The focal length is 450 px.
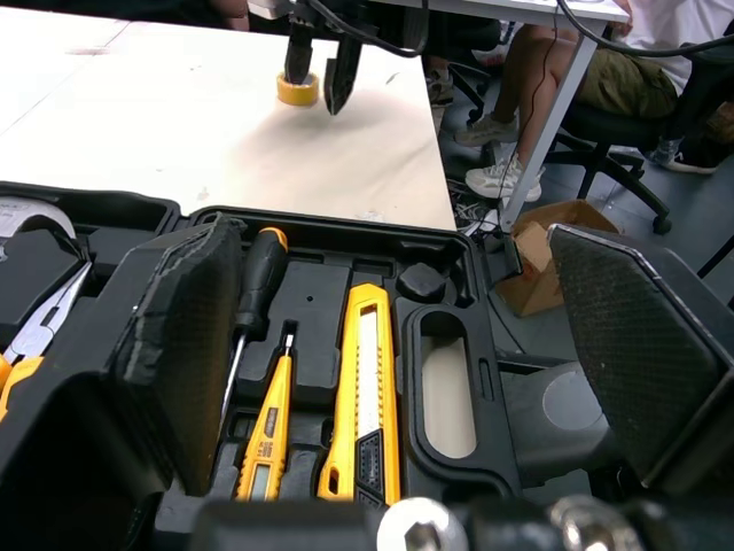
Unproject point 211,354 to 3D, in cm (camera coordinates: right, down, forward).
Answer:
(-2.7, 1.4, 7.6)

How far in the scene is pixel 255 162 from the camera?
0.384 metres

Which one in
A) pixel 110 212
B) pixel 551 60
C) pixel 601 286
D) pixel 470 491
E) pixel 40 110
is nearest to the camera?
pixel 601 286

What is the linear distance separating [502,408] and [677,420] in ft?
0.536

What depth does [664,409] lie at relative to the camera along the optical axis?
6.4 cm

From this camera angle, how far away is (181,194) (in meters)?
0.346

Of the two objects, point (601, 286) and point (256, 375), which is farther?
point (256, 375)

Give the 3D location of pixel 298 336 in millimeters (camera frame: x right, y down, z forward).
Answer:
(-37, 33, 240)

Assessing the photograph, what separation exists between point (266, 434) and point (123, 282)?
157 millimetres

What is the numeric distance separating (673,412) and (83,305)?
259 mm

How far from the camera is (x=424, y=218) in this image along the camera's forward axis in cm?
35.5

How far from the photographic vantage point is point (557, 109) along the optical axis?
1.148 m

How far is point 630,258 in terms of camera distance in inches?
2.85

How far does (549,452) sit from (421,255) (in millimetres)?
189

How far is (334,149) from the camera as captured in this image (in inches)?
16.18

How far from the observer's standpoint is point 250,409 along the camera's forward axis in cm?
21.9

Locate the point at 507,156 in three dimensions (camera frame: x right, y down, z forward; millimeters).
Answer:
(473, -401, 1534)

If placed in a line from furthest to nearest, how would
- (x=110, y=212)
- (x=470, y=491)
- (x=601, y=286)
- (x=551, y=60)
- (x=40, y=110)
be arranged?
1. (x=551, y=60)
2. (x=40, y=110)
3. (x=110, y=212)
4. (x=470, y=491)
5. (x=601, y=286)

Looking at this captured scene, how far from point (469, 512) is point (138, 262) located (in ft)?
0.189

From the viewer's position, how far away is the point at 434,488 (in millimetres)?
194

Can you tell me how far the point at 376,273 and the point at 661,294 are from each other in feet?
0.770

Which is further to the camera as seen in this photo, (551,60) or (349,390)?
(551,60)
